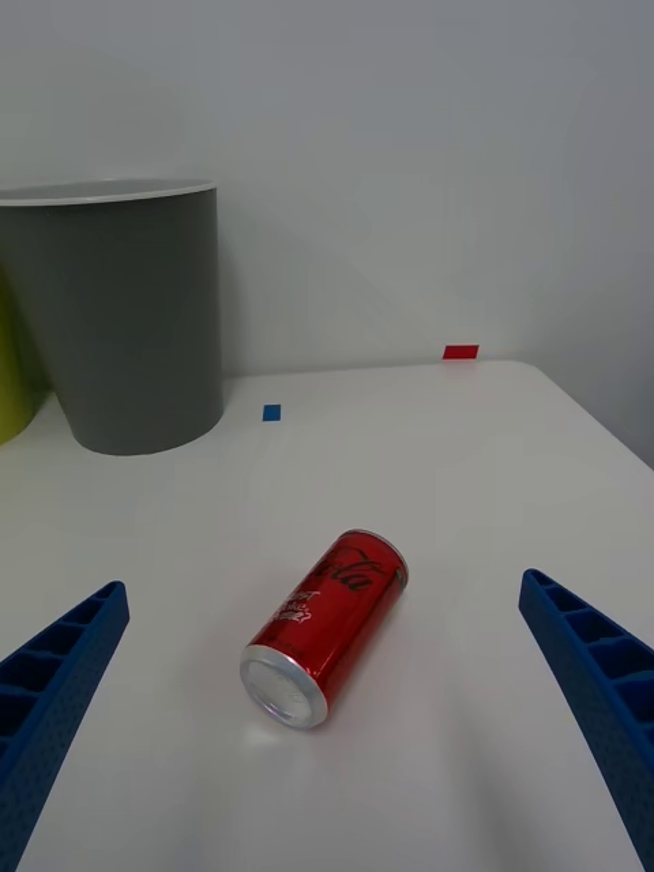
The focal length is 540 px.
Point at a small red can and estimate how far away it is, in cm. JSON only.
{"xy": [305, 656], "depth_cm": 25.7}
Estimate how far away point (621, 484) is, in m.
0.452
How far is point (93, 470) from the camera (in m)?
0.493
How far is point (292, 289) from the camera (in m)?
0.626
